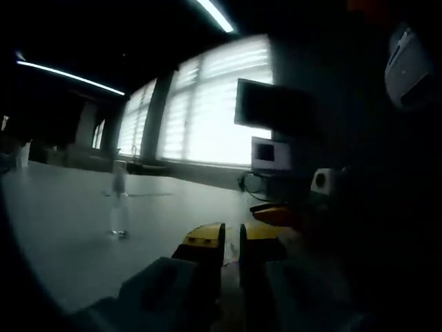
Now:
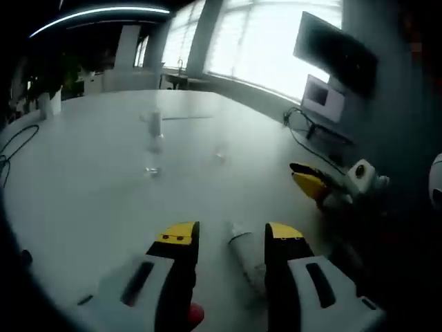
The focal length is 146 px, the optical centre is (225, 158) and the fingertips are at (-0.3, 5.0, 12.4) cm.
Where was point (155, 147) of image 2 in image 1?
[120, 205]
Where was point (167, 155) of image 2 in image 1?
[132, 223]
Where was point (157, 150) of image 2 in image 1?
[123, 210]
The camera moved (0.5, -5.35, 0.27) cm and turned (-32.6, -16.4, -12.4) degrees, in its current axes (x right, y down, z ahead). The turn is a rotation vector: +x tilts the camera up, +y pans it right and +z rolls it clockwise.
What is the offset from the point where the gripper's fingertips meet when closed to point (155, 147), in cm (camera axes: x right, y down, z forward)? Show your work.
In image 1: (120, 205)
Lens distortion: too large to triangulate
Estimated depth ≈ 21.3 cm
Right of the camera ≈ -11.0 cm
Down from the camera ≈ -1.7 cm
Offset = (right, down, depth) - fingertips = (-11.0, -1.7, 21.3) - (-0.3, 5.0, 12.4) = (-10.7, -6.7, 8.9) cm
Between the fingers? no
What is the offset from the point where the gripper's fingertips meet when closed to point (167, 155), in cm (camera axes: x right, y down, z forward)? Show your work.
In image 1: (132, 223)
Lens distortion: too large to triangulate
Estimated depth ≈ 29.1 cm
Right of the camera ≈ -12.2 cm
Down from the camera ≈ -0.6 cm
Offset = (right, down, depth) - fingertips = (-12.2, -0.6, 29.1) - (-0.3, 5.0, 12.4) = (-11.9, -5.6, 16.7) cm
Between the fingers? no
